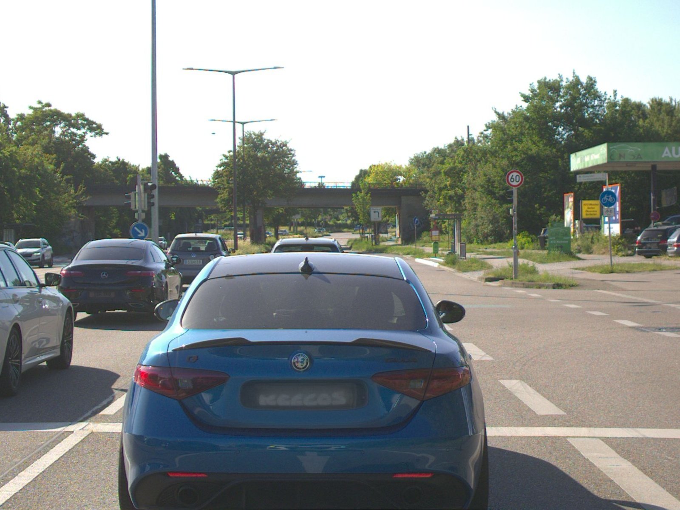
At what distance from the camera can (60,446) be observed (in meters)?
10.5

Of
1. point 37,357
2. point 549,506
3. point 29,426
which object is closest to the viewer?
point 549,506

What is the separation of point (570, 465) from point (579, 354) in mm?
9218

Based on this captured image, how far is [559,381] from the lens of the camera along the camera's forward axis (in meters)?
15.2

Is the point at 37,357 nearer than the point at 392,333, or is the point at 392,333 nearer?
the point at 392,333

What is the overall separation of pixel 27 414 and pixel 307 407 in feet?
20.7

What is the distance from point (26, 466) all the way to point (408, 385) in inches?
154

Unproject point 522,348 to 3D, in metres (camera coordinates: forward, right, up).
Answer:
(19.58, 2.46, -1.25)

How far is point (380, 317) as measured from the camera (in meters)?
6.98

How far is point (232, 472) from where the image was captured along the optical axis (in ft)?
20.9

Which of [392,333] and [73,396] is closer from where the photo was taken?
[392,333]

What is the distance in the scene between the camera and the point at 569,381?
1519 centimetres

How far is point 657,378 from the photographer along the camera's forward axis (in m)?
15.6

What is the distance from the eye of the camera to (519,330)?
2337 centimetres

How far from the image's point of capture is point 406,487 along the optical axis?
640 centimetres

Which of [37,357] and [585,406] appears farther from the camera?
[37,357]

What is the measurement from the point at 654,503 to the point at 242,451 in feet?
10.0

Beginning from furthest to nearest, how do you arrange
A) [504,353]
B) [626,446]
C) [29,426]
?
[504,353]
[29,426]
[626,446]

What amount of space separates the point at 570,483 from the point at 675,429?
2769mm

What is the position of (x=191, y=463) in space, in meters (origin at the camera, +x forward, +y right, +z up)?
(6.44, -0.66, -0.91)

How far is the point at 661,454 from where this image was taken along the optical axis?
1024cm

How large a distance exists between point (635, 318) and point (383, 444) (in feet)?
68.6

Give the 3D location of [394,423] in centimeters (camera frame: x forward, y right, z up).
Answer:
(648, 24, -75)
